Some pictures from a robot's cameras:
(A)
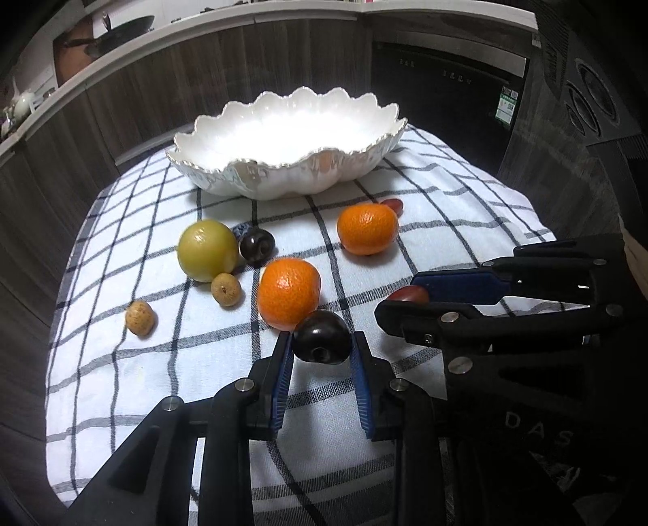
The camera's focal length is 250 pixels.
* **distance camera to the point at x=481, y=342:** 60 mm
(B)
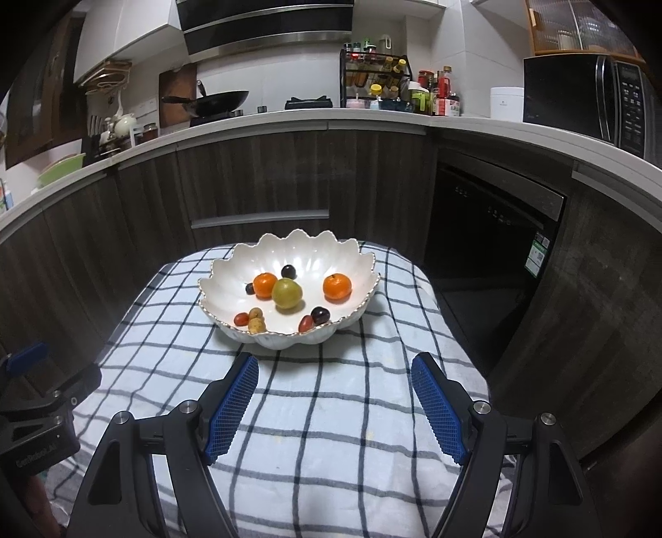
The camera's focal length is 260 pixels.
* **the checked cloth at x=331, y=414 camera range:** 258 mm
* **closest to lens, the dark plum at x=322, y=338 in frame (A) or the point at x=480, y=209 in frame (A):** the dark plum at x=322, y=338 in frame (A)
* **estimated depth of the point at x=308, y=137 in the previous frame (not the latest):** 327 mm
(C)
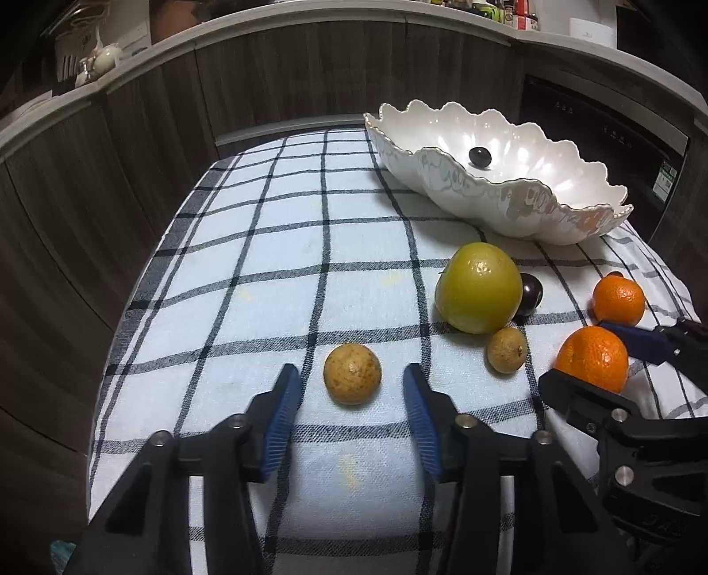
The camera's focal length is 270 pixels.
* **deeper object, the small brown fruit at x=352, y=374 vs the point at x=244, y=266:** the point at x=244, y=266
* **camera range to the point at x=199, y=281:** 170 mm
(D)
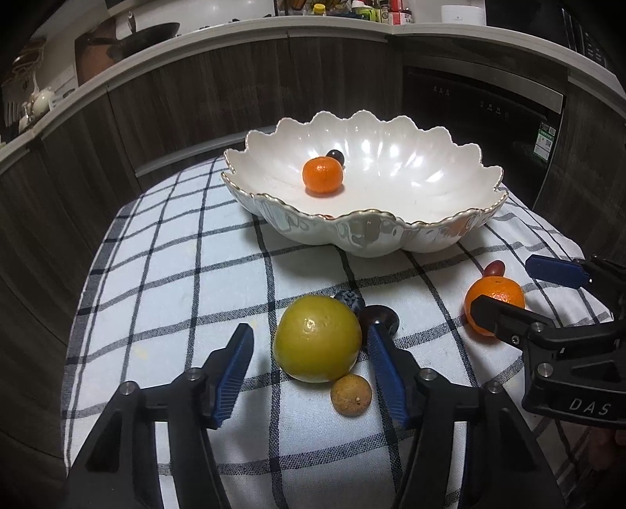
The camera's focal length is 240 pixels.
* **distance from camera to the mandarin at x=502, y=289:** 117 mm
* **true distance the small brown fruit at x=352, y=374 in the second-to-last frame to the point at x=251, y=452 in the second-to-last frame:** 53 mm
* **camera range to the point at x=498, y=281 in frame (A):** 95 mm
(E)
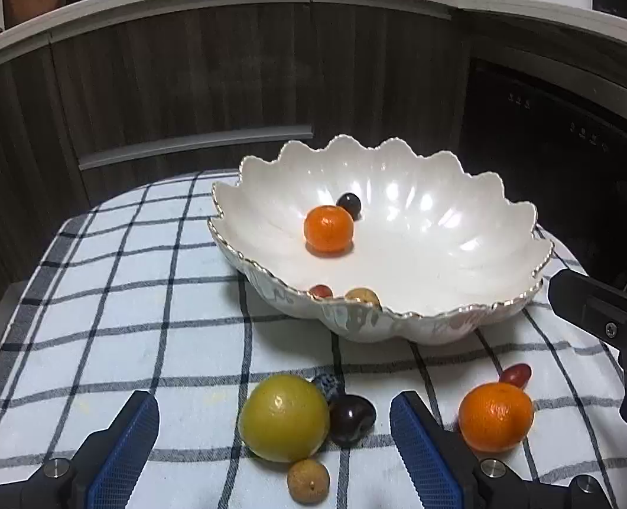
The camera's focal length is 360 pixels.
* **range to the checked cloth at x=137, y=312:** 260 mm
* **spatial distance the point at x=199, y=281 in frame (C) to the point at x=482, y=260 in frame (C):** 176 mm
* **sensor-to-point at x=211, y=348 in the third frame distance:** 136 mm
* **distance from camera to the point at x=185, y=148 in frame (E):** 796 mm
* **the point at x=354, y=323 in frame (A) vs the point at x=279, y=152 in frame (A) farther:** the point at x=279, y=152 in frame (A)
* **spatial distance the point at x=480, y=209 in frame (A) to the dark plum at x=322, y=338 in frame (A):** 219 mm
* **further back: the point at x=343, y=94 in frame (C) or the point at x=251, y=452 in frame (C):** the point at x=343, y=94 in frame (C)
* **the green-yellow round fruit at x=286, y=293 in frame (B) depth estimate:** 373 mm
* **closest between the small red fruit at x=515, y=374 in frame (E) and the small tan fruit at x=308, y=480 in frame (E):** the small tan fruit
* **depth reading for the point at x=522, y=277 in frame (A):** 94 mm
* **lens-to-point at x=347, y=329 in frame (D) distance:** 111 mm
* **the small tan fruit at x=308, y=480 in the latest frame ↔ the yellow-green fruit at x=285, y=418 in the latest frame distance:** 34 mm
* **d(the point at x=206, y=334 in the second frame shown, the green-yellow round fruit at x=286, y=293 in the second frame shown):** 145 mm
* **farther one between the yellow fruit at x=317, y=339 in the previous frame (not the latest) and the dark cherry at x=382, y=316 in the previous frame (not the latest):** the dark cherry
